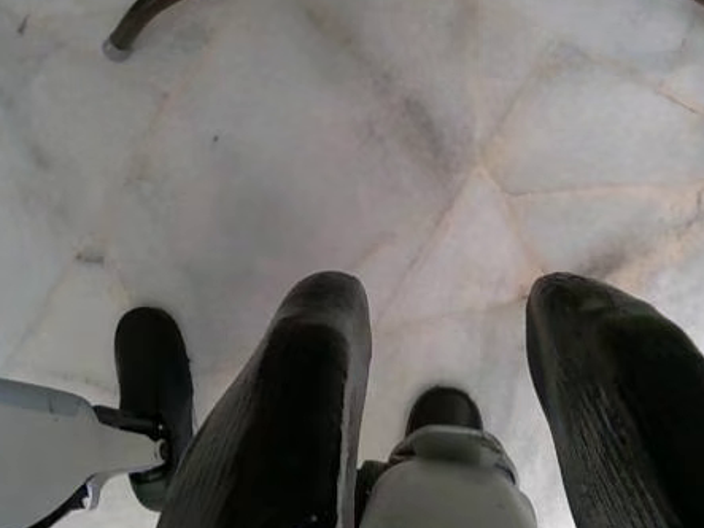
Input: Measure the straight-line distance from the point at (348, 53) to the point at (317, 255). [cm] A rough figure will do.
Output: Around 21 centimetres, point to point.
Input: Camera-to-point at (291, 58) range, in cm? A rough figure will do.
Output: 67 centimetres or so.
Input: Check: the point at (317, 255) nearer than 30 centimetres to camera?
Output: No.
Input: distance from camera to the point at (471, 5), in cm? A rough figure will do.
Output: Approximately 65 centimetres.
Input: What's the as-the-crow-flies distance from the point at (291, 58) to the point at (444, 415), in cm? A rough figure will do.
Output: About 39 centimetres.
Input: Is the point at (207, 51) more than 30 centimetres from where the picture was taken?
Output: Yes.
